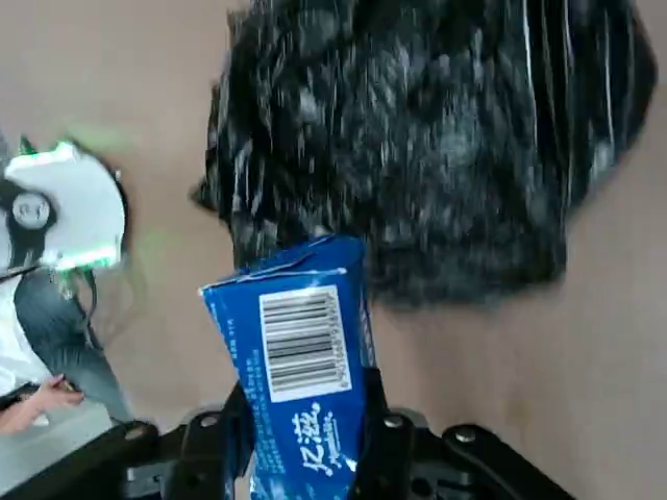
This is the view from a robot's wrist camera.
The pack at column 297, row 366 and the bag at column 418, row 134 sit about 27 centimetres from each other.
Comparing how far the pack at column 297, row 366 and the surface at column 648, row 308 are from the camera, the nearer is the pack at column 297, row 366.
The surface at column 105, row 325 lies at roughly 71 centimetres from the camera.
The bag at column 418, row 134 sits 34 centimetres from the camera.
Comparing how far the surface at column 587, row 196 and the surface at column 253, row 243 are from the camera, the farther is the surface at column 253, row 243.
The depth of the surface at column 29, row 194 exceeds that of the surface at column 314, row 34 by 15 centimetres.
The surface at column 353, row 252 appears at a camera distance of 14 centimetres.
